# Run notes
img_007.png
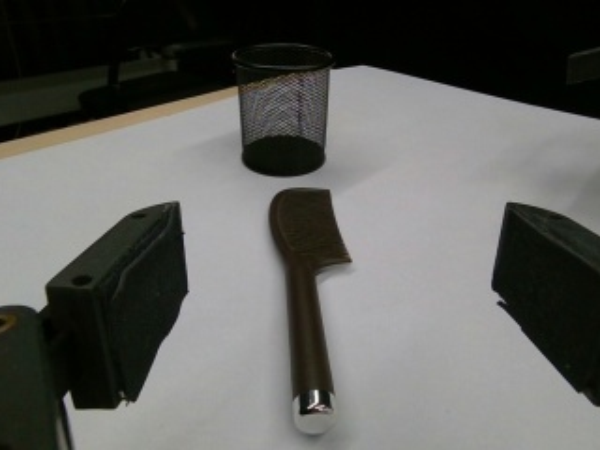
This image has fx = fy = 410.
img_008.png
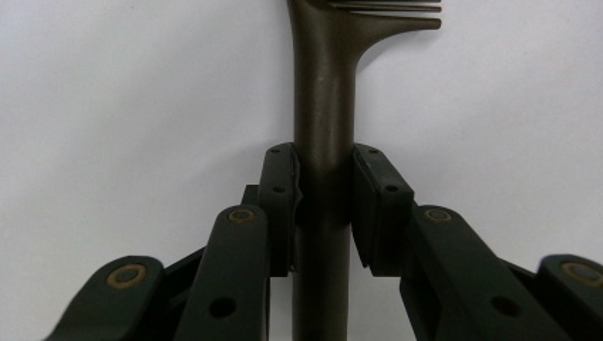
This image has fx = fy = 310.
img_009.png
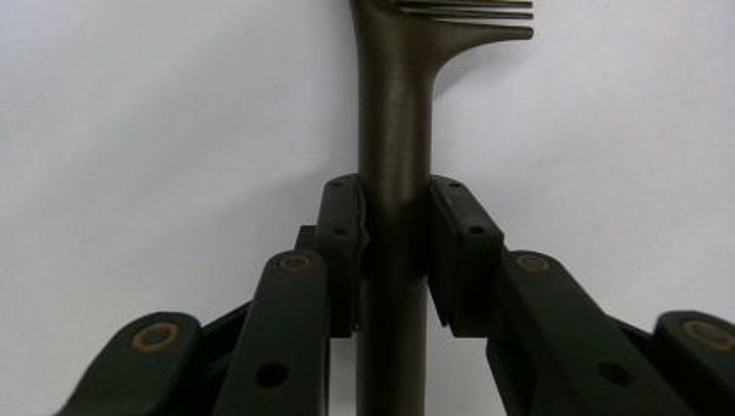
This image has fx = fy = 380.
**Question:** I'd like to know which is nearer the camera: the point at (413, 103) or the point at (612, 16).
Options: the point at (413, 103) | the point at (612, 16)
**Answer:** the point at (413, 103)

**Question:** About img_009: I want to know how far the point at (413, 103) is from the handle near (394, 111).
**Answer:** 0.2 inches

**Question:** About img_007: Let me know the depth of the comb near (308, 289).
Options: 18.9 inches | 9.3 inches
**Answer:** 9.3 inches

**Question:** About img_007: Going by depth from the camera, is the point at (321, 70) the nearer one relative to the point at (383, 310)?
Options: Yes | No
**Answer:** No

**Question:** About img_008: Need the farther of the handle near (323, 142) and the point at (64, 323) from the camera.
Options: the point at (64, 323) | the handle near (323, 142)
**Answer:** the handle near (323, 142)

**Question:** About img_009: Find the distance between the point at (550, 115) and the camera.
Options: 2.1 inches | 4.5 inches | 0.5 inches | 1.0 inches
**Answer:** 4.5 inches

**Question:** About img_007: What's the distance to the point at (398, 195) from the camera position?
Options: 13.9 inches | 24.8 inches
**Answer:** 13.9 inches

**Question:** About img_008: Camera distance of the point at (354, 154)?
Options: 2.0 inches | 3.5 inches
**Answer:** 3.5 inches

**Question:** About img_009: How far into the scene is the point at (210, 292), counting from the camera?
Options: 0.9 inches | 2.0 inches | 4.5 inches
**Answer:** 4.5 inches

